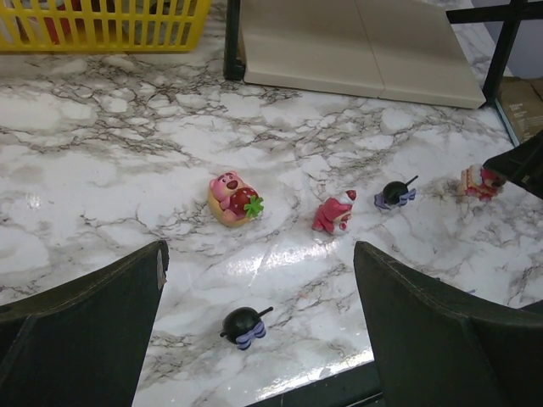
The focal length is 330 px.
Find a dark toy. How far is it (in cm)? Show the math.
Pixel: (244, 325)
Opposite edges: (224, 319), (266, 331)
Size in the image = √((266 − 224)² + (331 − 319)²) = 44 px
Real size ≈ 4.1 cm
Distance from the camera = focal length × real size / size in the image = 330 × 4.1 / 44 = 30.7 cm
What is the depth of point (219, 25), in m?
0.503
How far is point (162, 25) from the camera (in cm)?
40.8
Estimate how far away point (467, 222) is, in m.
0.519
